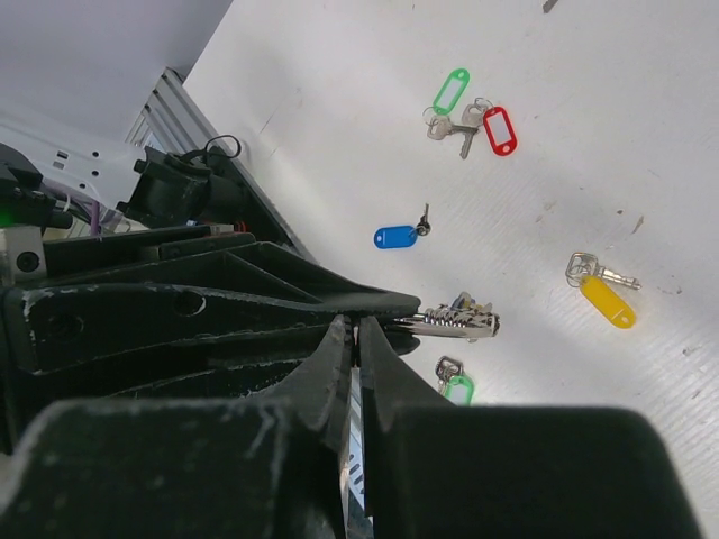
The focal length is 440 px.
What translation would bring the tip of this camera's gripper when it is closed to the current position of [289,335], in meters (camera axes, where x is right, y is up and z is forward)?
(-0.023, -0.004, 0.000)

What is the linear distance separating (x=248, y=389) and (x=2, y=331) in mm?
70

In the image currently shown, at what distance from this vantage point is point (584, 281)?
344 millimetres

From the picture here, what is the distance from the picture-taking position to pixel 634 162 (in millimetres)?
340

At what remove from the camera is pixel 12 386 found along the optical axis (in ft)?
0.390

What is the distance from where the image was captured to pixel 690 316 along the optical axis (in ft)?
1.018

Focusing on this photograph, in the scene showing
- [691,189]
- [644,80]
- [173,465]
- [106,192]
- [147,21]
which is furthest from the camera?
[147,21]

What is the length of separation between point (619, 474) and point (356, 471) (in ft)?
0.205

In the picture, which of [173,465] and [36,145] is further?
[36,145]

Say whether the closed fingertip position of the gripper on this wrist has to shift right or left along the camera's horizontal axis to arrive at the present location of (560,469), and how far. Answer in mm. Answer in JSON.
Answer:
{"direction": "right", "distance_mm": 16}

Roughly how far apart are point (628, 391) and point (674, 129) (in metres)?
0.201

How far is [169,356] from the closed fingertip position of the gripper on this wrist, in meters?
0.062

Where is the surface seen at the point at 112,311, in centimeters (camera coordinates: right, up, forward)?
(-7.1, -1.1, 12.4)

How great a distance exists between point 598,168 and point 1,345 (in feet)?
1.272

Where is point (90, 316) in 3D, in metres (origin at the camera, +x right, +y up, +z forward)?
(-0.075, -0.012, 0.120)

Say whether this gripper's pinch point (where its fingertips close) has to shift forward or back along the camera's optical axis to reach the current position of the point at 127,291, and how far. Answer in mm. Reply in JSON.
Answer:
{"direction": "back", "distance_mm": 23}

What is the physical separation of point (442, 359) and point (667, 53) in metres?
0.307

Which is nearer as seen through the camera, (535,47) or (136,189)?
(535,47)

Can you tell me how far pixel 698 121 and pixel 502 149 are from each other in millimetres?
142

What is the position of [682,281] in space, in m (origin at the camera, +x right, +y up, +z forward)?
(0.234, -0.006, 0.315)

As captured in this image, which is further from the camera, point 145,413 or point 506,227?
point 506,227

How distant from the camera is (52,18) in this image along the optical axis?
578 mm

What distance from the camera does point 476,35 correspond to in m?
0.422

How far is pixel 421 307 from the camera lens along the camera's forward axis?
16.61 inches

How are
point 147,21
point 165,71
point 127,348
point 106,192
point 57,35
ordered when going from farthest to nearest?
point 165,71
point 147,21
point 57,35
point 106,192
point 127,348

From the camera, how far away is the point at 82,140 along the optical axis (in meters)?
0.412

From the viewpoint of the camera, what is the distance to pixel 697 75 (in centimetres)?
32.4
